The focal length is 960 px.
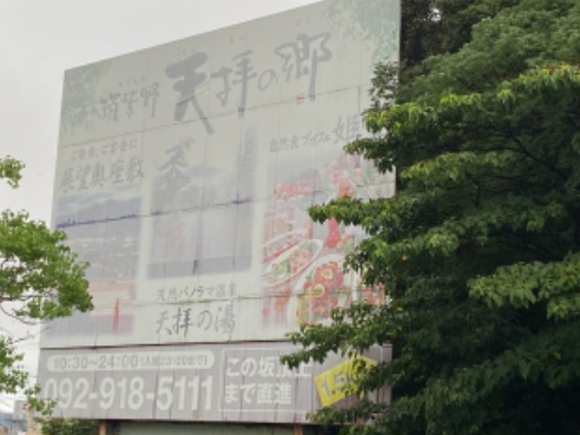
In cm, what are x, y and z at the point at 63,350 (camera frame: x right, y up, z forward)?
(-398, -234, 1681)

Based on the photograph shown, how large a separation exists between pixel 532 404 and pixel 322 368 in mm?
3314

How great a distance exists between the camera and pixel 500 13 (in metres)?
11.2

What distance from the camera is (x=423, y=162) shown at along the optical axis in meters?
10.1

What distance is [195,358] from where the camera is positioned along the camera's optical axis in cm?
1499

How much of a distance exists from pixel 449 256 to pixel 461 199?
0.68 meters

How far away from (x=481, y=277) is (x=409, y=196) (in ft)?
6.99

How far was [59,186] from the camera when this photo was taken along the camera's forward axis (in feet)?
58.0

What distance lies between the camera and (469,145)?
1074 centimetres

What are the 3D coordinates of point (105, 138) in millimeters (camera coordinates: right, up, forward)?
(-3306, 1415, 17170)

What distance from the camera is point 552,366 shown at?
9.49m

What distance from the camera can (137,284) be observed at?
631 inches

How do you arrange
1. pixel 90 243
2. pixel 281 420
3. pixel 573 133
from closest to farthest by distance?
1. pixel 573 133
2. pixel 281 420
3. pixel 90 243

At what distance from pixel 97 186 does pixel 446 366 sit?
824 centimetres

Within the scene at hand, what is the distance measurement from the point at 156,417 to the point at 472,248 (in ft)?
22.1

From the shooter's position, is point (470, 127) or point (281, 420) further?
point (281, 420)

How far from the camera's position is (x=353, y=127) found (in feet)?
46.0

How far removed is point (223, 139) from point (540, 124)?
248 inches

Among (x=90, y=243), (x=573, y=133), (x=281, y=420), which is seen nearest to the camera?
(x=573, y=133)

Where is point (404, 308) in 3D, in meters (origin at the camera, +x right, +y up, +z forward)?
(1.36, -1.07, 11.50)

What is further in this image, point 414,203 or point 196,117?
point 196,117

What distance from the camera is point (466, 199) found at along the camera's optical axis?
1055cm
